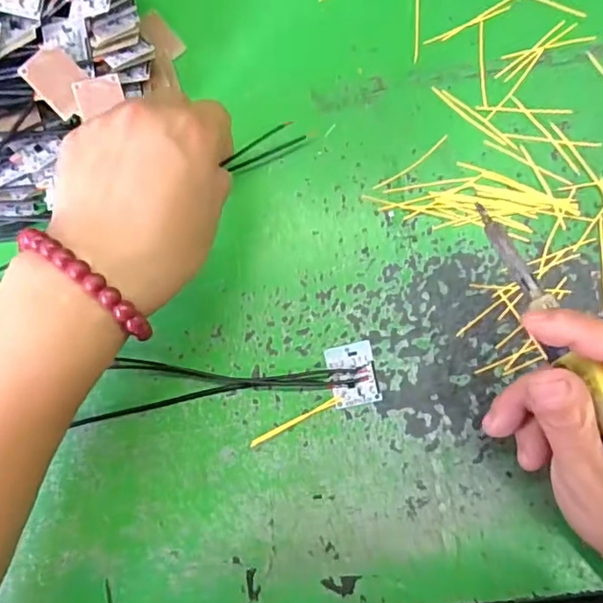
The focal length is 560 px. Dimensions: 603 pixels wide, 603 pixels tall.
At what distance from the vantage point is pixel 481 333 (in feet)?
0.98

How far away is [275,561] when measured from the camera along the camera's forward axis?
0.947 feet

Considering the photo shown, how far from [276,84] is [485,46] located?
121 mm

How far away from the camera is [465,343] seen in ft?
0.98

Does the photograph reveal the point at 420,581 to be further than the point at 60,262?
Yes

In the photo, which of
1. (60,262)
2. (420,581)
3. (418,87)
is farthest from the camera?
(418,87)

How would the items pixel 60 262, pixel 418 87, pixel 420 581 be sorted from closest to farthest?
1. pixel 60 262
2. pixel 420 581
3. pixel 418 87

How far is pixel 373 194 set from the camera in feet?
1.02

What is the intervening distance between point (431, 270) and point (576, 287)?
0.08 metres

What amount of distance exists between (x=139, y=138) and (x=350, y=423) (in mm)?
173

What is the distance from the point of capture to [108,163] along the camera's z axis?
0.23 metres

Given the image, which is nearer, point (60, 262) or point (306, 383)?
point (60, 262)

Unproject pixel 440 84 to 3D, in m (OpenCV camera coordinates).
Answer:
(0.078, -0.122, 0.317)

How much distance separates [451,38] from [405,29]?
27mm

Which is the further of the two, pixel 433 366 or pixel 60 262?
pixel 433 366

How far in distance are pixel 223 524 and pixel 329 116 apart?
22.9 cm

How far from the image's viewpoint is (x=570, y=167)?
1.010ft

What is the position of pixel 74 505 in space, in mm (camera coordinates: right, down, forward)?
(-119, 107, 296)

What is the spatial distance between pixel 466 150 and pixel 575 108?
6.4cm

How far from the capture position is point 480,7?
0.32 metres

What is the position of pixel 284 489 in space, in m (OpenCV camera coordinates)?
(-0.009, 0.098, 0.293)

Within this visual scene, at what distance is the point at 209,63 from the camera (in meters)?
0.33

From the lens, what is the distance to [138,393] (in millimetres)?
299
